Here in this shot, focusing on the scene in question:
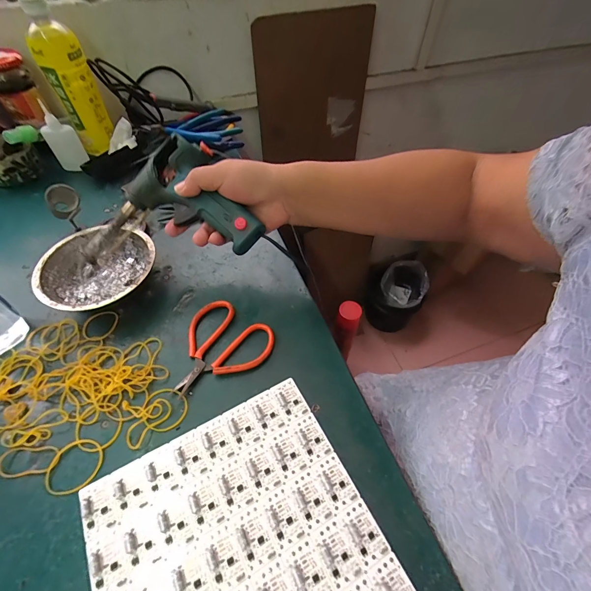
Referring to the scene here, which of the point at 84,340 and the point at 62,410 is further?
the point at 84,340

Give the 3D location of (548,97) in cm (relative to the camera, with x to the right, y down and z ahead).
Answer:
(63.4, -49.7, 79.9)

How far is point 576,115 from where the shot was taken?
886 mm

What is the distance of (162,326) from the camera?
36.2 cm

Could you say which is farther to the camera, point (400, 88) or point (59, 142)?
point (400, 88)

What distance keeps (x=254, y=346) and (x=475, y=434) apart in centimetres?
21.8

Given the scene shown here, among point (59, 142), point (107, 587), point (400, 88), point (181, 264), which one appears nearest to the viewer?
point (107, 587)

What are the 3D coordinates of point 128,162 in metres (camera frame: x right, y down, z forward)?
(-0.265, -0.212, 0.506)

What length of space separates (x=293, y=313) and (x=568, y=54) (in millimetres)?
841

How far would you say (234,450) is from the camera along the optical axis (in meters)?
0.29

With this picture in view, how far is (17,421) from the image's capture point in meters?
0.29

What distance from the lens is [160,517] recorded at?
25.4 cm

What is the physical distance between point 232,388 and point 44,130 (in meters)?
0.48

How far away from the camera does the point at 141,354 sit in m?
0.34

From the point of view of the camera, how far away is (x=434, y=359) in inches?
43.81

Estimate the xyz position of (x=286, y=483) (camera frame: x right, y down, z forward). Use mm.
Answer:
(-8, 160, 271)

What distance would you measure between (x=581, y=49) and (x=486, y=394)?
2.676ft

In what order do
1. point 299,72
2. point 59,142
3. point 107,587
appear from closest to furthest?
point 107,587 → point 59,142 → point 299,72

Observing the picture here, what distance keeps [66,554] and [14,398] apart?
0.15 metres

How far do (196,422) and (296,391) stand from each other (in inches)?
3.91

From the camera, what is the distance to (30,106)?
0.49 m

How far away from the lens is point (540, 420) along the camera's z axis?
0.589ft

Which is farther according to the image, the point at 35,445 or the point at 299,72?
the point at 299,72
